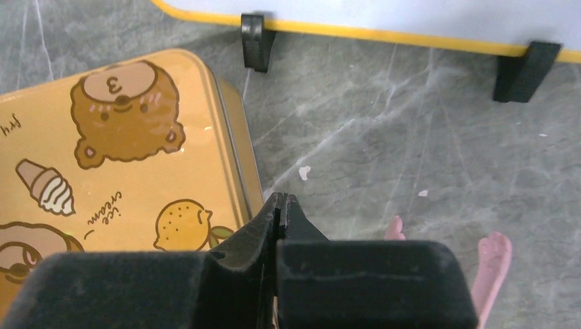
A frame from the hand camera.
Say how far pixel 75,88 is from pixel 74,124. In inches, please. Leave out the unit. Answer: 0.7
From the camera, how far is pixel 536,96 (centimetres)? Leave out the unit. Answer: 17.4
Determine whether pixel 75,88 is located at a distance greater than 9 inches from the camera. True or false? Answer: False
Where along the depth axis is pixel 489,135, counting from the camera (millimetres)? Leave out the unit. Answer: 179
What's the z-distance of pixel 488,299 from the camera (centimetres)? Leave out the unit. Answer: 16.0
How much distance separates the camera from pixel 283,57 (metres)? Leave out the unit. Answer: 0.202
